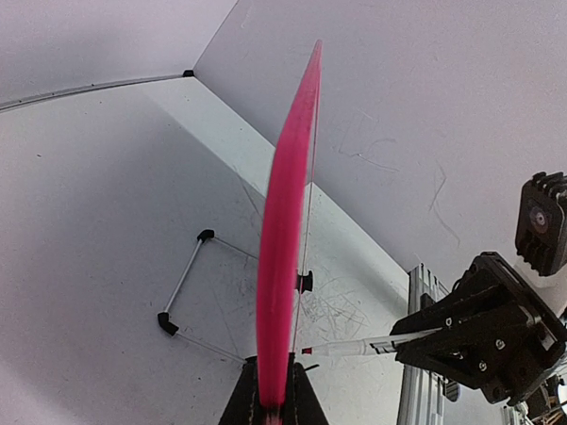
(1) Say how far the board at 284,227 is from point 362,151. Report lengths in mm.
Solution: My estimate is 667 millimetres.
(2) Check: the board at 284,227 nearer than 30 millimetres to camera? (yes/no)
Solution: no
(3) Point 22,275 is how far from point 101,312? Report lengths in mm.
Solution: Somewhere around 84 millimetres.
(4) Depth check: which is nearer the camera, point 362,151 or point 121,345?
Solution: The closer one is point 121,345.
(5) What's the distance between point 121,345 and point 542,269? Report lengths in mm.
Solution: Somewhere around 327 millimetres.
